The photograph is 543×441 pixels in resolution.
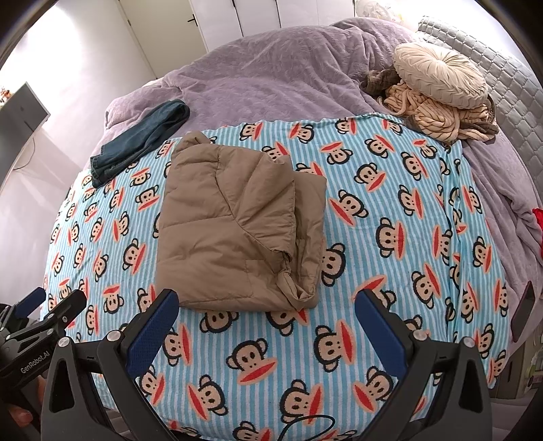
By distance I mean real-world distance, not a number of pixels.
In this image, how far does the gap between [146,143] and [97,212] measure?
28.5cm

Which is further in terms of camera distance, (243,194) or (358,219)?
(358,219)

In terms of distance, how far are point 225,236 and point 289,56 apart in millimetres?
777

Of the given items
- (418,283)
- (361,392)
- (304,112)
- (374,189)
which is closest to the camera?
(361,392)

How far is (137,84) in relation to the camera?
1.710 metres

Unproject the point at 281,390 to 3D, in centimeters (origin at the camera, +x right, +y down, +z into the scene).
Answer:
(2.5, 25.5, 26.1)

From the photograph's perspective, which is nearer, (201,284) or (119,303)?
(201,284)

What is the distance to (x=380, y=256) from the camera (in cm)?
34.1

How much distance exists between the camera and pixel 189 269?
0.280 metres

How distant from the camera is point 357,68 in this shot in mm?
558

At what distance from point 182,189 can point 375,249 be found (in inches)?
14.32

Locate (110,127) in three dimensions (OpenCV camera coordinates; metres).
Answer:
(-0.815, -0.543, 0.761)

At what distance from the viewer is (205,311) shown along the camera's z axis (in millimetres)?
351

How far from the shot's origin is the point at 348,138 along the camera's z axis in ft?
1.616

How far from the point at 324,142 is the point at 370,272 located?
1.137 feet

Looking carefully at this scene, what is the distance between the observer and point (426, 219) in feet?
1.159

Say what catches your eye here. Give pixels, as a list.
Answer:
- cream round cushion (441, 78)

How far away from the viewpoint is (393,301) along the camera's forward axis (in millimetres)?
301
